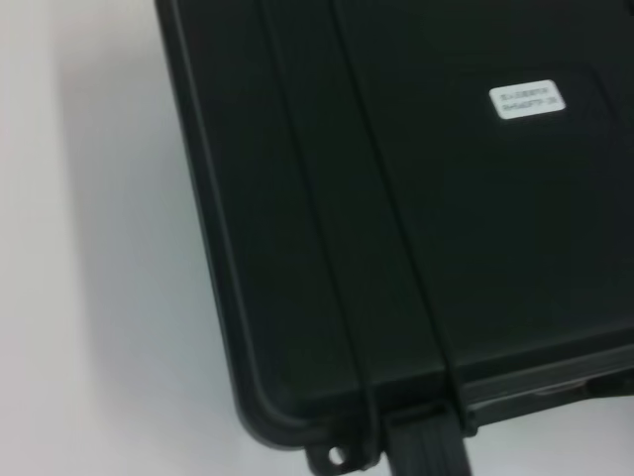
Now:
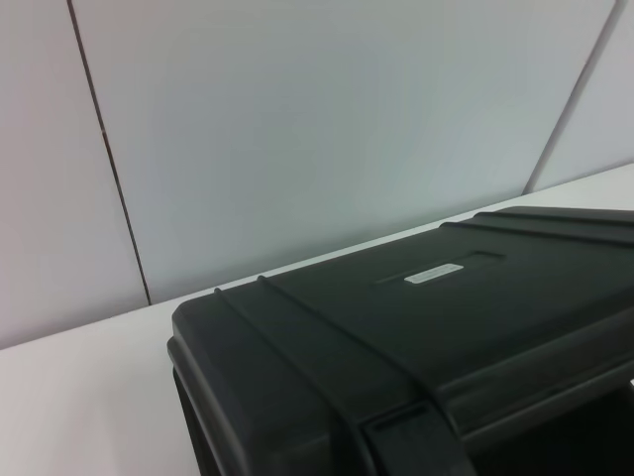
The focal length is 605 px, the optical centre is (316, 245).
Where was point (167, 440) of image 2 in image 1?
[153, 125]
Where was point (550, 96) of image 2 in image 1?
out of view
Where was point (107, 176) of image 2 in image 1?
out of view
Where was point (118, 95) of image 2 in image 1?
out of view
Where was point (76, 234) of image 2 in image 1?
out of view
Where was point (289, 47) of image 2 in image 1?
out of view
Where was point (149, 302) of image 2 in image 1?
out of view
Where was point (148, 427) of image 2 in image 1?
[129, 105]
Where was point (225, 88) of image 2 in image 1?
out of view
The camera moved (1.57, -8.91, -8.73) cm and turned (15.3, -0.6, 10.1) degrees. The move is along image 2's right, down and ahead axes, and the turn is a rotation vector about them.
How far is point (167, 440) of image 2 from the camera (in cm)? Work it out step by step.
Match in image 1: (153, 125)
Lens distortion: small
With the camera's turn undone = (153, 125) rotated by (-15.3, 0.6, -10.1) degrees = (157, 317)
Parallax in y = 317 - 440 = -123 px
Pixels from centre = 317 - 245 = 72 px
Depth = (focal length * move down - pixels from centre * move ahead) / parallax = (605 * (-8.91) - 72 * (-8.73)) / (-123) = (-5390.55 - (-628.56)) / (-123) = -4761.99 / (-123) = 38.7 cm
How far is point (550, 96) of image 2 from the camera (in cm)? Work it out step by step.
Match in image 1: out of view, so can't triangulate
Depth: about 49.7 cm
